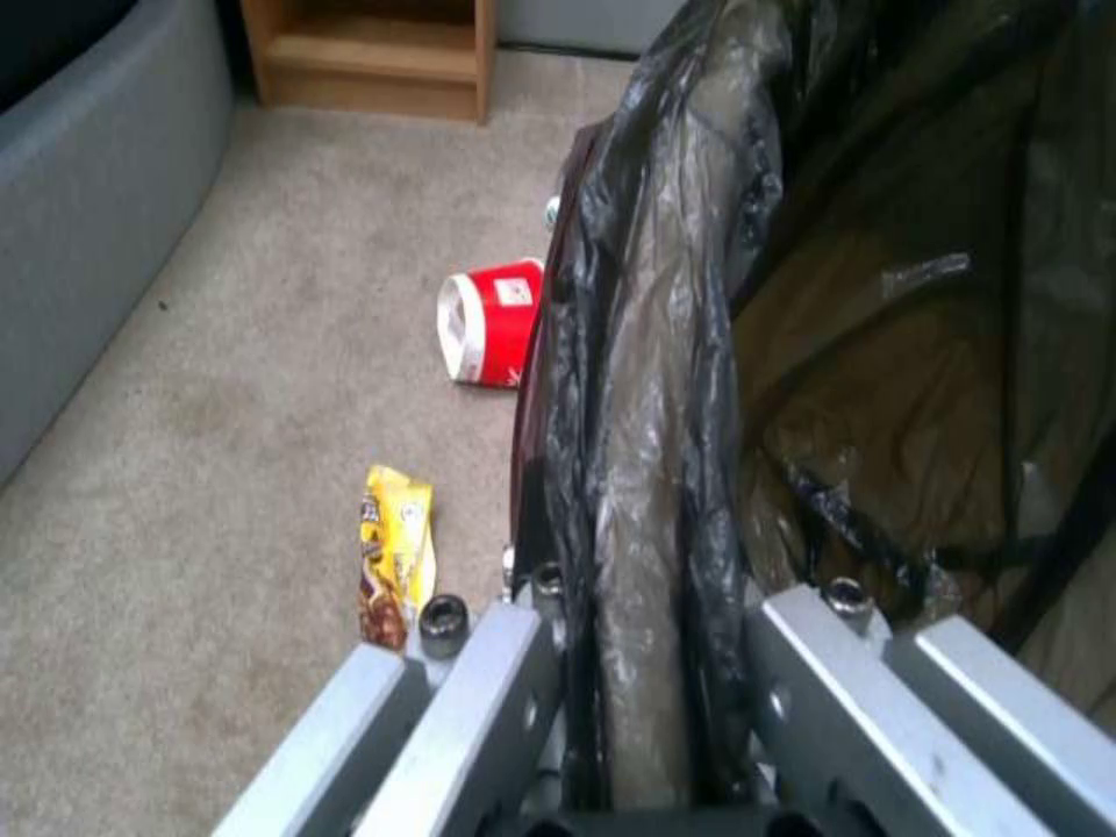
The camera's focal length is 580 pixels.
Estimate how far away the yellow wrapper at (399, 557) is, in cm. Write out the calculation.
Actual size ≈ 6.2 cm
Opposite edges: (361, 556), (433, 558)
Size in pixels = √((433 − 361)² + (558 − 556)²) = 72 px
Distance = focal length × actual size / size in pixels = 580 × 6.2 / 72 = 49.9 cm
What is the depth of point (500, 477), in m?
0.584
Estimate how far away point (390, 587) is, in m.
0.474
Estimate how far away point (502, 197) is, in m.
0.910
